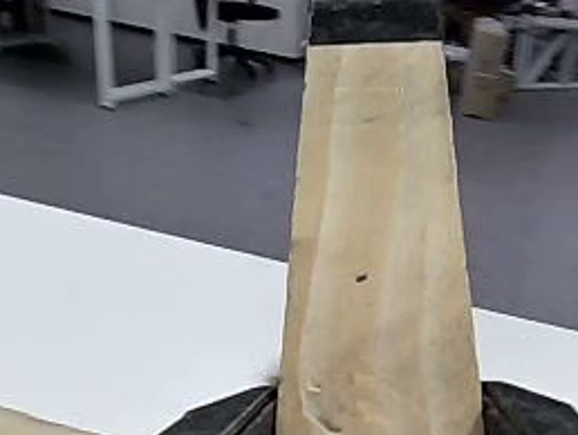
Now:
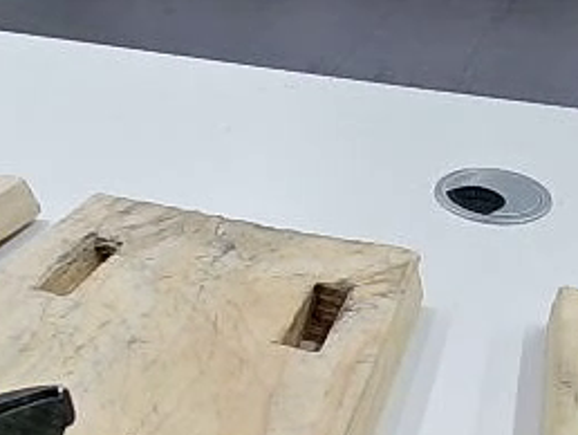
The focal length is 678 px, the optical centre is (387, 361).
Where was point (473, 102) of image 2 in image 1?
hidden
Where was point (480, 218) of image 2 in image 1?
hidden
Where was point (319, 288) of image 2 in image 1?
out of view
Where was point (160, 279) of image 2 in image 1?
out of view
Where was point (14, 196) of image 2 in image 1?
out of view
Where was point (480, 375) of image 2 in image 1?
out of view
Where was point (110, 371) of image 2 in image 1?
out of view
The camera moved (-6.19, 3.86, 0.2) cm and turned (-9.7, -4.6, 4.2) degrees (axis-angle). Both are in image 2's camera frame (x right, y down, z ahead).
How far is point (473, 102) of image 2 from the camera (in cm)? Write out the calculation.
In image 1: hidden, so can't triangulate
Depth by eye ≈ 43.8 cm
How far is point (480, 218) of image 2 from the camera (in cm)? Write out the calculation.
In image 1: hidden, so can't triangulate
Depth by eye ≈ 32.8 cm
